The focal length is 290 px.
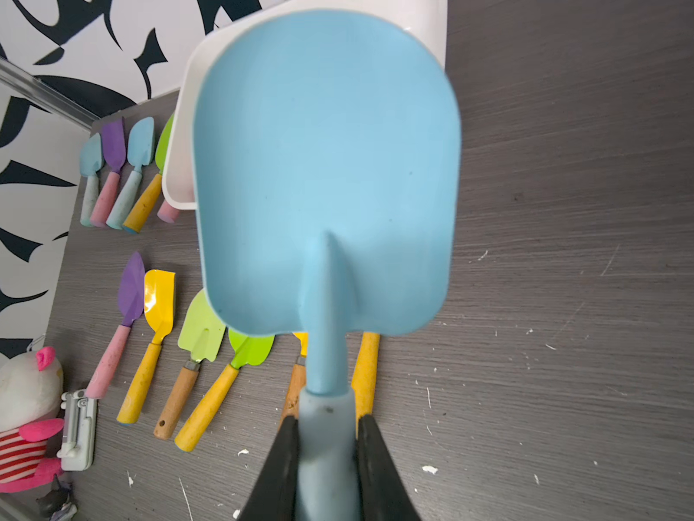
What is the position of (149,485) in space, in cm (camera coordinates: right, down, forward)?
(-26.9, 28.5, 37.8)

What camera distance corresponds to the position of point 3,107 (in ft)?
1.765

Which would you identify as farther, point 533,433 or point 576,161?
point 576,161

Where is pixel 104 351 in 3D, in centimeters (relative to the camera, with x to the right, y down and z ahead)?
(-41.1, 14.2, 46.8)

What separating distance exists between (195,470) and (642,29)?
64.1 centimetres

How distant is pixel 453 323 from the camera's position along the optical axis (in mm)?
284

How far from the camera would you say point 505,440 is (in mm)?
251

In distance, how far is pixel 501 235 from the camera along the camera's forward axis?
0.285m

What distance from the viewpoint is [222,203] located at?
93mm

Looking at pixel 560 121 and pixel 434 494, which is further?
pixel 560 121

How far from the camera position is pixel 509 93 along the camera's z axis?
0.312 metres

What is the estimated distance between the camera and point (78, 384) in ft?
1.559

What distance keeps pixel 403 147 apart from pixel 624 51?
338 millimetres

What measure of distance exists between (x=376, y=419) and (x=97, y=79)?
2.539ft

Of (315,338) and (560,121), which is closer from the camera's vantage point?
(315,338)

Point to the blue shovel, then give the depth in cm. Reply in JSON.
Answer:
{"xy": [326, 171], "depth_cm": 9.2}

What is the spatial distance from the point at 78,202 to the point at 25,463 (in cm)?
45.0

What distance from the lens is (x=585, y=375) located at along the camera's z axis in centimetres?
24.2
